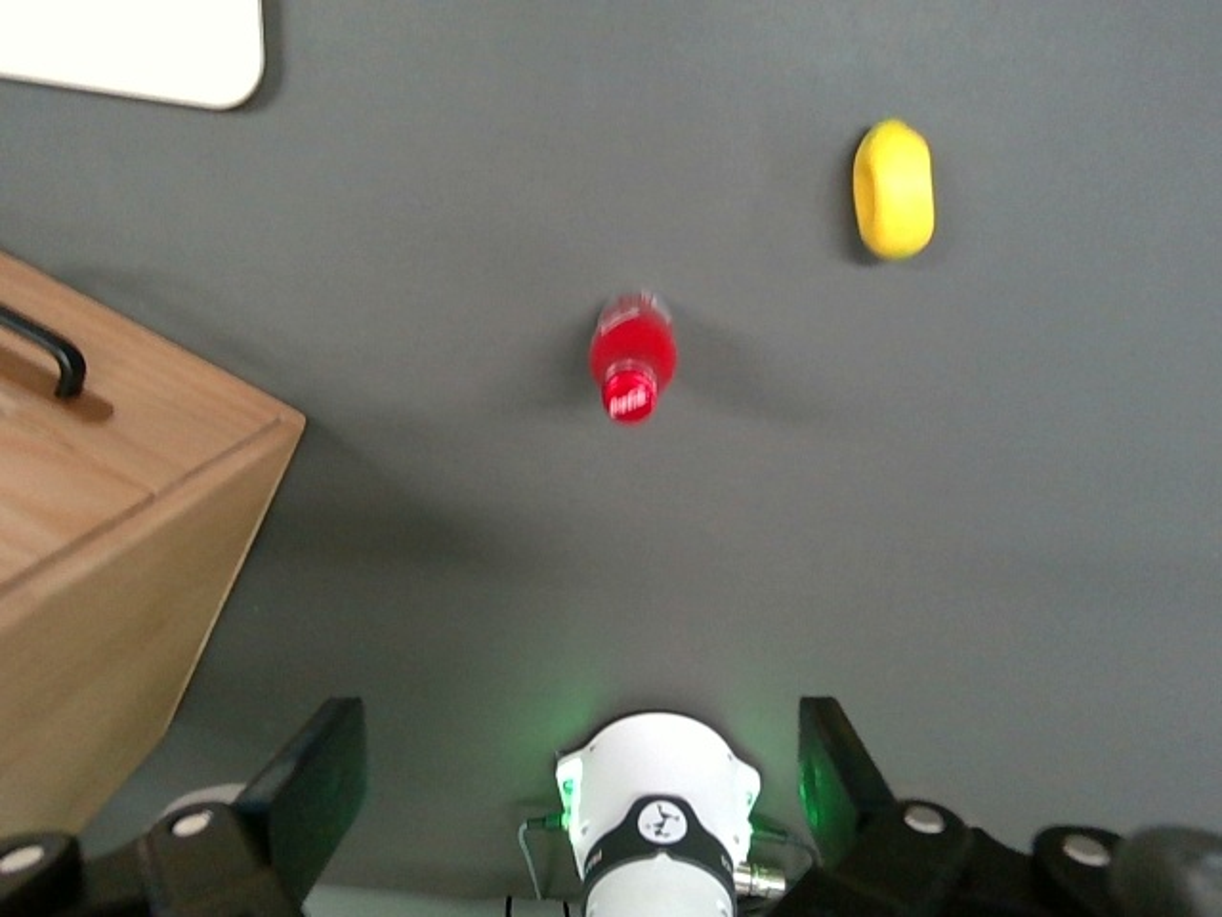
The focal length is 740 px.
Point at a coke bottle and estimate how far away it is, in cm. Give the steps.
Location: (631, 356)
Opposite edges: (589, 358), (676, 358)
Size in the image = 676 - 589 = 87 px
True size ≈ 5.1 cm
Depth = focal length × true size / size in the image = 740 × 5.1 / 87 = 43.4 cm
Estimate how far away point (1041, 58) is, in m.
0.47
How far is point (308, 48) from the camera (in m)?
0.47
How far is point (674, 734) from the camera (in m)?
0.64
